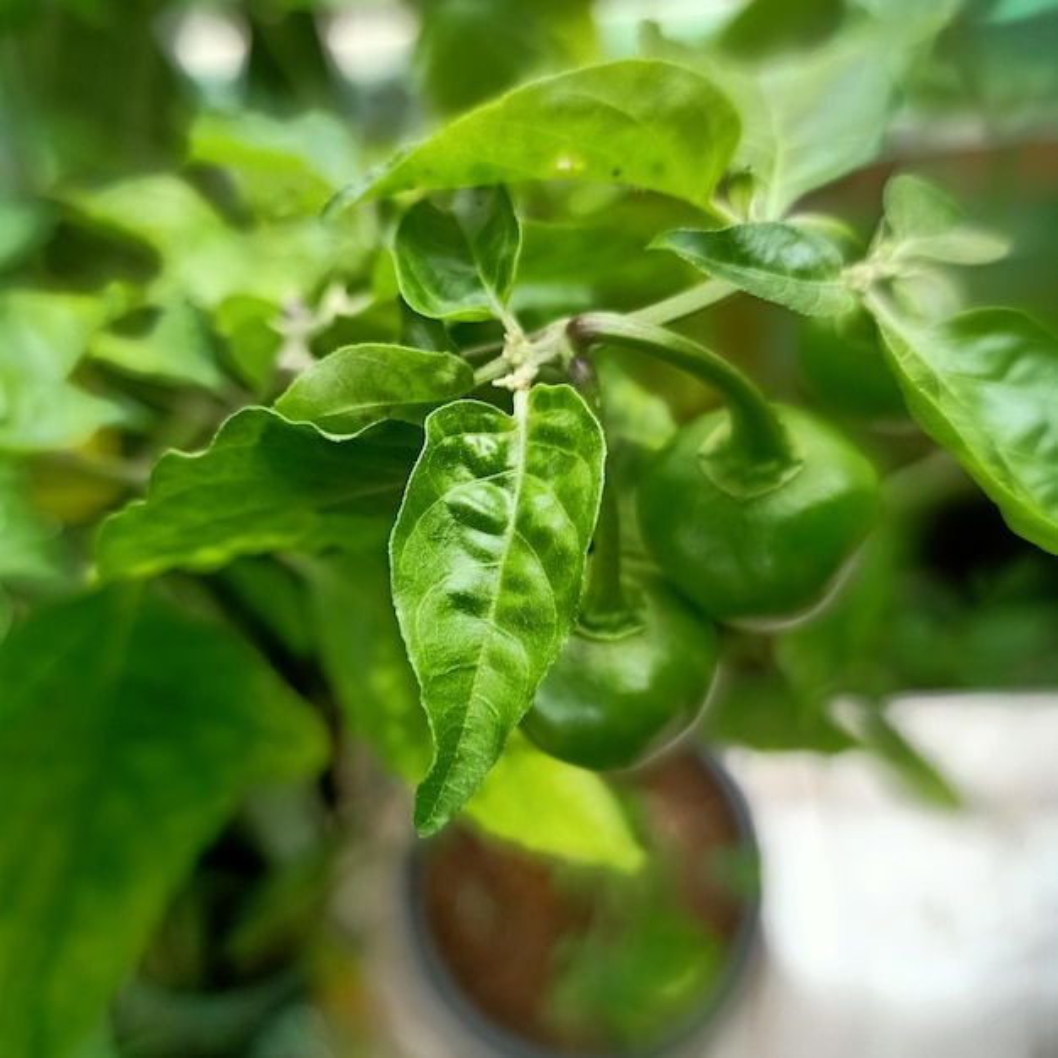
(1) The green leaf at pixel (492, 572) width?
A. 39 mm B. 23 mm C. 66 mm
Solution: B.
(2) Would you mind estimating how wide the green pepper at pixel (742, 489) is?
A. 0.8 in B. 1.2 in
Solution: B.
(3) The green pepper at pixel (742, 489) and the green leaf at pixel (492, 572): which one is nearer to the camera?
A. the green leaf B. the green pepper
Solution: A.
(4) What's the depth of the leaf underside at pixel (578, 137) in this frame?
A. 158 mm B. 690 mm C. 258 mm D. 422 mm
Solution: C.
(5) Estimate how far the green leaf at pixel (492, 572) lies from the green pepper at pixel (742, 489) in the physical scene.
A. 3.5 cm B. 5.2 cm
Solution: B.
